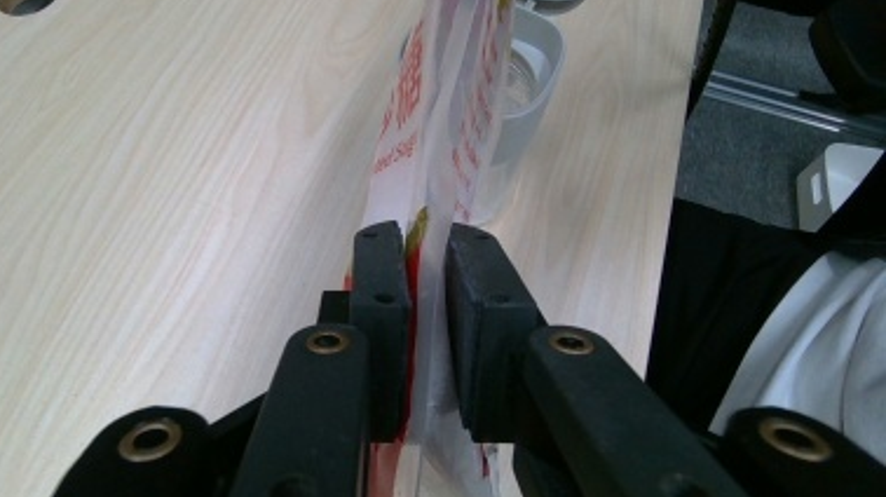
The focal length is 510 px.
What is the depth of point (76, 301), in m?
0.296
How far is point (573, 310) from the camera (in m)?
0.297
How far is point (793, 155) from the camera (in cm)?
112.3
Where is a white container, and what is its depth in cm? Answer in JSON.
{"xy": [833, 176], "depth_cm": 100.3}
